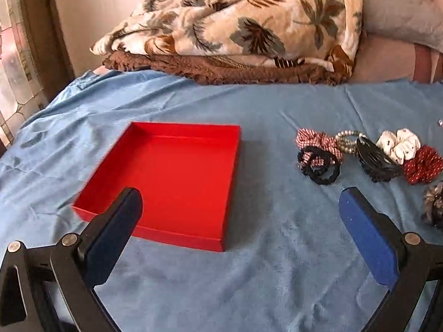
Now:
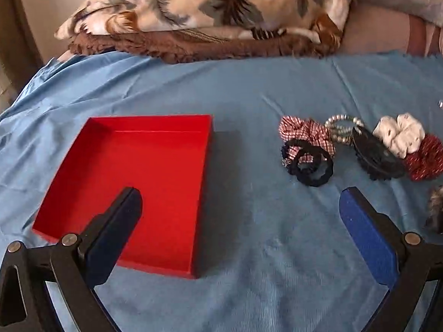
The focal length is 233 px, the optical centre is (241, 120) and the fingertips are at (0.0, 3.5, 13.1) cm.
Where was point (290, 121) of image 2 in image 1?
[305, 132]
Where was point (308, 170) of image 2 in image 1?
[319, 171]
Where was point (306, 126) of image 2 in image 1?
[318, 137]
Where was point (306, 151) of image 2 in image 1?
[317, 155]
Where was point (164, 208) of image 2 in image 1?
[197, 197]
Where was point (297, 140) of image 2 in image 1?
[310, 147]
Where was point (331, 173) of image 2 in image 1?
[337, 173]
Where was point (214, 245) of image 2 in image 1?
[239, 227]
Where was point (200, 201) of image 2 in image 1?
[229, 193]
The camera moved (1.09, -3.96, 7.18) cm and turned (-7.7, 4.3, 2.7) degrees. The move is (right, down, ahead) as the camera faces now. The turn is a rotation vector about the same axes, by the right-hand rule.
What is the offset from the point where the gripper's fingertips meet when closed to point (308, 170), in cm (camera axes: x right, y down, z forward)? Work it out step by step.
Same point in image 1: (319, 171)
Lens distortion: small
Without the rotation = (319, 171) rotated by (7.7, -4.3, -2.7) degrees = (300, 135)
Shift in y = 135 − 170 = -35 px
Pixels from centre = 135 − 120 = 15 px
Depth = (focal length × move down − pixels from centre × move ahead) ÷ shift = (233 × (-3.96) − 15 × 7.18) ÷ (-35) = (-922.68 − 107.7) ÷ (-35) = -1030.38 ÷ (-35) = 29.4 cm
Right of the camera ≈ 8.9 cm
Down from the camera ≈ 6.5 cm
Offset = (right, down, depth) − fingertips = (8.9, 6.5, 29.4) − (0.0, 3.5, 13.1) = (8.9, 3.0, 16.3) cm
Would closing now pinch that exact spot? no
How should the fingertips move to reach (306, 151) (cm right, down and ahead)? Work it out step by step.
Same point in image 1: (317, 155)
Lens distortion: small
Without the rotation = (317, 155) rotated by (7.7, -4.3, -2.7) degrees = (298, 120)
Shift in y = 120 − 151 = -31 px
Pixels from centre = 120 − 120 = 0 px
Depth = (focal length × move down − pixels from centre × move ahead) ÷ shift = (233 × (-3.96) − 0 × 7.18) ÷ (-31) = (-922.68 − 0) ÷ (-31) = -922.68 ÷ (-31) = 29.8 cm
Right of the camera ≈ 8.5 cm
Down from the camera ≈ 4.1 cm
Offset = (right, down, depth) − fingertips = (8.5, 4.1, 29.8) − (0.0, 3.5, 13.1) = (8.5, 0.6, 16.7) cm
Would closing now pinch that exact spot? no
